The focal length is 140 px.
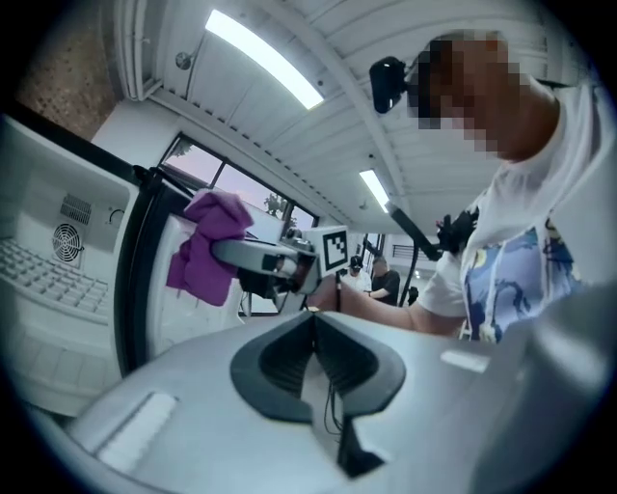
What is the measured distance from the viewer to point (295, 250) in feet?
0.617

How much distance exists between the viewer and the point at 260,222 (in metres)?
2.682

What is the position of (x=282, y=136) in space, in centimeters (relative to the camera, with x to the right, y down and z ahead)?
(-35.7, -147.3, 175.3)

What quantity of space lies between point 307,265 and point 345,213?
149.83 inches

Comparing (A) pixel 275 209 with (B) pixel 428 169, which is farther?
(A) pixel 275 209

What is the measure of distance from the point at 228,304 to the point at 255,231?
95.19 inches

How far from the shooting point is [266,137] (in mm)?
1816

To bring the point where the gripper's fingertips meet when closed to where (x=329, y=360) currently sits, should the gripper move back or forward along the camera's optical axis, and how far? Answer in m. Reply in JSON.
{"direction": "back", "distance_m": 0.026}

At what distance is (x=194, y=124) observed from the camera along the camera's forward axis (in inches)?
54.48

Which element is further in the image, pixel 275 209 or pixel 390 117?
pixel 275 209

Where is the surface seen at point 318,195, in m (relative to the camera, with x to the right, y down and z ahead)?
(0.220, -1.040, 3.132)

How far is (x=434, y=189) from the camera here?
5.873 feet

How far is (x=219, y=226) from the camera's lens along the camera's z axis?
13.1 cm

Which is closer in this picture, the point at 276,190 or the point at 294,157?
the point at 294,157

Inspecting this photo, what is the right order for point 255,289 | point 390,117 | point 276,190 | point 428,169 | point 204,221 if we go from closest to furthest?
1. point 204,221
2. point 255,289
3. point 390,117
4. point 428,169
5. point 276,190

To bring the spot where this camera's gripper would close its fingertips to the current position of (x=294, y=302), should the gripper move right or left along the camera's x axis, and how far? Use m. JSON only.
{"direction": "left", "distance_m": 0.028}

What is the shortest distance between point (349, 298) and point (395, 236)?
3.983 meters

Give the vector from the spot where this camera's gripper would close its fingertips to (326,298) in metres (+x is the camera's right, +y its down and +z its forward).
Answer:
(0.022, 0.043, 0.128)

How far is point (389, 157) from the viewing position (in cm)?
140.5

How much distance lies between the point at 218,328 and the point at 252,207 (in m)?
2.514

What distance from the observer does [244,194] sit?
2406mm

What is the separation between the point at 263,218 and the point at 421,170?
8.908 ft

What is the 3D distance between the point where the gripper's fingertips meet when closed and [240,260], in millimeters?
98

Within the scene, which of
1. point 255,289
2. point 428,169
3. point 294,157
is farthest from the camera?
point 294,157

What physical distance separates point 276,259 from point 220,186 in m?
2.554

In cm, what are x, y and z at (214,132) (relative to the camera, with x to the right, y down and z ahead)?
(-133.3, -155.5, 155.9)

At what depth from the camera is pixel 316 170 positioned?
7.758 feet
